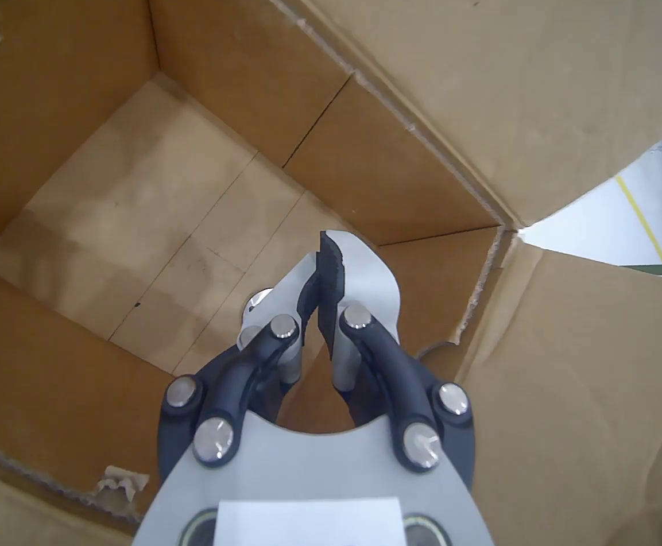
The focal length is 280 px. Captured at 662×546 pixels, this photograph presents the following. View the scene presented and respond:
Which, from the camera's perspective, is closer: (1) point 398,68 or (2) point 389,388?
(2) point 389,388

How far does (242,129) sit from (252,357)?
0.789 feet

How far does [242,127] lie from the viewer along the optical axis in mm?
245

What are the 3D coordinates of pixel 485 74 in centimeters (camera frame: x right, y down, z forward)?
(8.1, -10.3, 13.2)

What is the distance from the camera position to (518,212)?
18.1 cm

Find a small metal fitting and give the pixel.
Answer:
(255,302)

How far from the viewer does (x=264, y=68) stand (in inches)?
6.69

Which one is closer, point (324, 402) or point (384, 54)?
point (384, 54)

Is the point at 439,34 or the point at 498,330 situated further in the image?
the point at 498,330

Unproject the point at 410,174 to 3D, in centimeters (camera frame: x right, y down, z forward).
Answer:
(5.6, -7.1, 19.5)

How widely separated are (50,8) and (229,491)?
0.747ft

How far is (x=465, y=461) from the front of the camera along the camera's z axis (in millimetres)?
62

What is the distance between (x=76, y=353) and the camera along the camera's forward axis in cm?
18.1

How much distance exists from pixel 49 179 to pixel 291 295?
0.25 m

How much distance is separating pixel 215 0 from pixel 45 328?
244 millimetres

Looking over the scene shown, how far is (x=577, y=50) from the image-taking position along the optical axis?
0.12 meters

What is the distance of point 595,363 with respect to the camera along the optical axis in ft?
0.44

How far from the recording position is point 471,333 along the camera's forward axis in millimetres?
174
